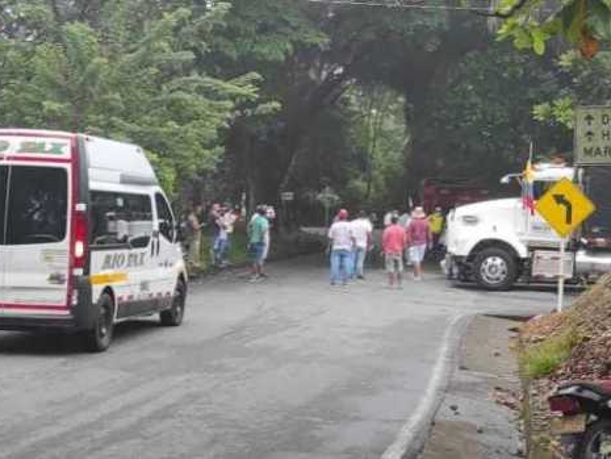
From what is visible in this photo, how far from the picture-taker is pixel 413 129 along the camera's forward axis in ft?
125

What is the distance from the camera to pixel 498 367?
1288 cm

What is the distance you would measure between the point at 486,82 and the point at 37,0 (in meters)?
14.3

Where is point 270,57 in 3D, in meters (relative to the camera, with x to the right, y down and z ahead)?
(-0.95, -4.64, 29.18)

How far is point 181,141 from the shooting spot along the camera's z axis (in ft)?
74.1

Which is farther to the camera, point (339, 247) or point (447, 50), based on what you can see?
point (447, 50)

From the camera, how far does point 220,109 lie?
81.1ft

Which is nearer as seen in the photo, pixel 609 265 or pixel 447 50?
pixel 609 265

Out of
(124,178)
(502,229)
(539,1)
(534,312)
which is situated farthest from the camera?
(502,229)

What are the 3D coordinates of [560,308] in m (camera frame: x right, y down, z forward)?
(3.73, 1.15, 15.77)

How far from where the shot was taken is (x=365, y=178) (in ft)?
215

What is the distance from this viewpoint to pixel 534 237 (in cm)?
2459

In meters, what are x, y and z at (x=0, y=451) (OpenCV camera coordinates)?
(-2.09, 1.52, 7.47)

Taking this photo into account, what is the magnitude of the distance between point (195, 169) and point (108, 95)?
2899 mm

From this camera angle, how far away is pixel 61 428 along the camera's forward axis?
830 centimetres

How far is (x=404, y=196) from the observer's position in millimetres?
49357

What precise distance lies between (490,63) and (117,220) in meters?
21.9

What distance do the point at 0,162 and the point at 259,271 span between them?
1422 centimetres

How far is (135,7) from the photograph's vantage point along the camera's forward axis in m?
23.8

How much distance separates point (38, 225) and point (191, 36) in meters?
12.9

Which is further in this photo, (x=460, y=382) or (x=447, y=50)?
(x=447, y=50)

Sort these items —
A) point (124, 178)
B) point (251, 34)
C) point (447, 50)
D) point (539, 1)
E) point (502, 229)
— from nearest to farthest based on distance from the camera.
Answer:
1. point (539, 1)
2. point (124, 178)
3. point (502, 229)
4. point (251, 34)
5. point (447, 50)

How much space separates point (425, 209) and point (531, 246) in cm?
1169
